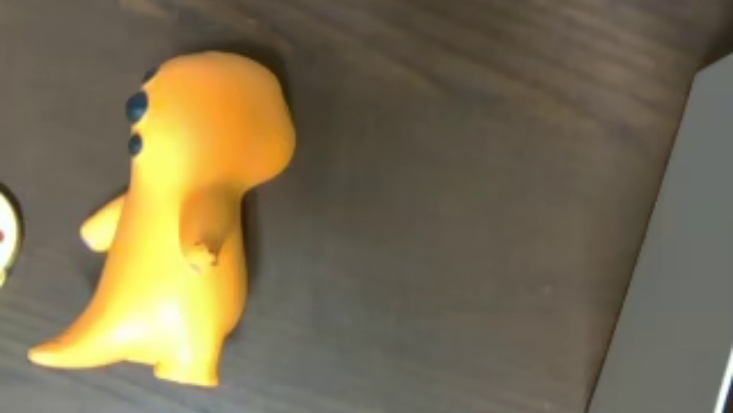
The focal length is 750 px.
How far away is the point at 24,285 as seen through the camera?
0.332m

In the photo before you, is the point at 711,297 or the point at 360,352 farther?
the point at 360,352

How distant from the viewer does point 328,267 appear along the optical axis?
353mm

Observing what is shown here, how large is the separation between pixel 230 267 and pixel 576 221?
0.178 meters

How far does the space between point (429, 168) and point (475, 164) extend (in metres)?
0.023

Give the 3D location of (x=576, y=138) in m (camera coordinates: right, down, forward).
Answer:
(0.104, -0.033, 0.378)

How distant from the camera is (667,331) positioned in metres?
0.313

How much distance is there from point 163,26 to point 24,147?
0.286 ft

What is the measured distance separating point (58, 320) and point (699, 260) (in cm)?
28.1

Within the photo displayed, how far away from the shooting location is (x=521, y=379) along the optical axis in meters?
0.358

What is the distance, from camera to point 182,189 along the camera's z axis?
288 millimetres

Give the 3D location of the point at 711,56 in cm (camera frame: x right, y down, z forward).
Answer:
(17.7, -7.7, 39.5)

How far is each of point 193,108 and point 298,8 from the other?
10.1cm

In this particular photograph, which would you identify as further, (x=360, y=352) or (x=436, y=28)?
(x=436, y=28)

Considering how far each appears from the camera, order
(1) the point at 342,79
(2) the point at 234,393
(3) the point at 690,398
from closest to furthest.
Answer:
(3) the point at 690,398 → (2) the point at 234,393 → (1) the point at 342,79

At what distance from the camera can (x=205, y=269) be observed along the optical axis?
0.880 ft

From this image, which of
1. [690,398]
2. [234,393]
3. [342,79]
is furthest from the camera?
[342,79]

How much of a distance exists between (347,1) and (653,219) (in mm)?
185

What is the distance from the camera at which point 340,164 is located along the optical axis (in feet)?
1.181

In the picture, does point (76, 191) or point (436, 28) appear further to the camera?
point (436, 28)

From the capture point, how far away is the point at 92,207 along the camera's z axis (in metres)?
0.341

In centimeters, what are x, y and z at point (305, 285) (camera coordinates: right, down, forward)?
(-2.9, 3.8, 35.0)

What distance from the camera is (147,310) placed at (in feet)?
0.921
